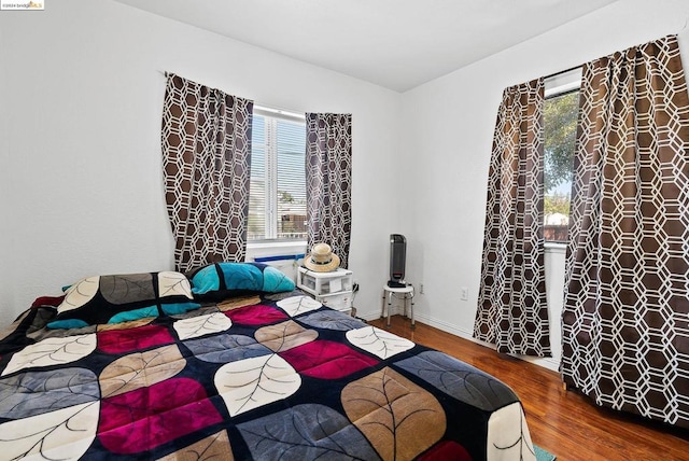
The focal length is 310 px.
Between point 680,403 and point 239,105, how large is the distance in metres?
3.61

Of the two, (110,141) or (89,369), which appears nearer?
(89,369)

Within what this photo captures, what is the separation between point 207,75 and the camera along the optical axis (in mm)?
2561

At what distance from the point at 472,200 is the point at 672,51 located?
1608 mm

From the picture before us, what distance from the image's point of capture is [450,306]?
3.29 m

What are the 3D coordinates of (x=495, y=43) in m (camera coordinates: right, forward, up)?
(1.30, 2.69, 1.60)

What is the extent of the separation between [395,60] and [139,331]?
9.86 ft

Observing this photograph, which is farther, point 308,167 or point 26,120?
point 308,167

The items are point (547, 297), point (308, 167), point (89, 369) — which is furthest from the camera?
point (308, 167)

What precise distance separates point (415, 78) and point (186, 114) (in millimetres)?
2339

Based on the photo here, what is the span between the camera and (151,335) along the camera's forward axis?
1.59m

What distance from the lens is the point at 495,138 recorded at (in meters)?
2.82

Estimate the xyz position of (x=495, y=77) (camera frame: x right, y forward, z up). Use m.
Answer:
(1.38, 2.86, 1.40)

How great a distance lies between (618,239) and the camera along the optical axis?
6.65ft

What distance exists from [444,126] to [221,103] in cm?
221

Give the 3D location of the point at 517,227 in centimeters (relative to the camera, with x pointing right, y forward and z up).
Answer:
(146, 264, 2)

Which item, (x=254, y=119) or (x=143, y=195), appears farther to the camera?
(x=254, y=119)

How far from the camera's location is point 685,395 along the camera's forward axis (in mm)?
1790

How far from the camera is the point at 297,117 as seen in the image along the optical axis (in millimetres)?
3111

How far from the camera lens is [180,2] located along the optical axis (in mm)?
2189

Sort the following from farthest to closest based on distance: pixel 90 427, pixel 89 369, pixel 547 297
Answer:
1. pixel 547 297
2. pixel 89 369
3. pixel 90 427

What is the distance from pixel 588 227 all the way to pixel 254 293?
2398 millimetres

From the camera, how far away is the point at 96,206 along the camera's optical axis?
2158 millimetres
